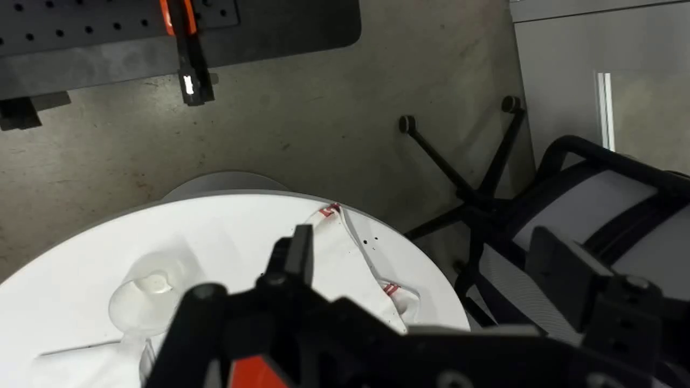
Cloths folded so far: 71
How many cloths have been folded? 71 cloths
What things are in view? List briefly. Round white table, cloth, clear container, office chair, black perforated surface, gripper parts
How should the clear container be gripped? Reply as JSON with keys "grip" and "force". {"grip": "around the sides", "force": "gentle"}
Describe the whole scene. A round white table stands on a grey floor, with a white cloth with red marks and a clear container on it. A wheeled office chair is on the right, and a dark perforated surface with an orange and black object is at the top left. Black gripper parts cover some of the lower view.
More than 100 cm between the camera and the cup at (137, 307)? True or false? false
